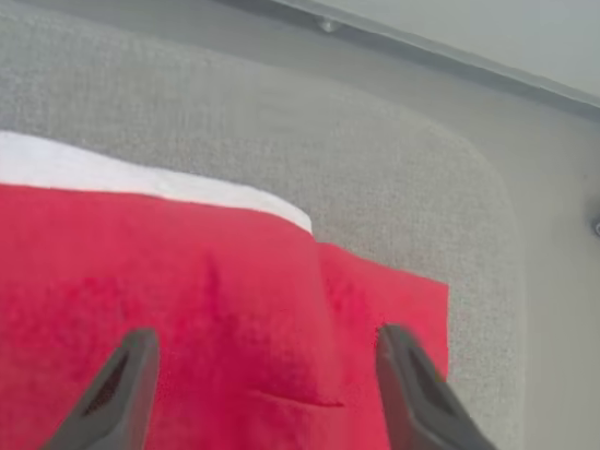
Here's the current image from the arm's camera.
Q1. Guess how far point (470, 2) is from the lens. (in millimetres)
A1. 576 mm

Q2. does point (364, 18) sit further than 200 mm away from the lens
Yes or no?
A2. yes

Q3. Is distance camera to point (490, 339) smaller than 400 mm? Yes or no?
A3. yes

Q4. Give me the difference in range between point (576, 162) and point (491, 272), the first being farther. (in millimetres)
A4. 423 mm

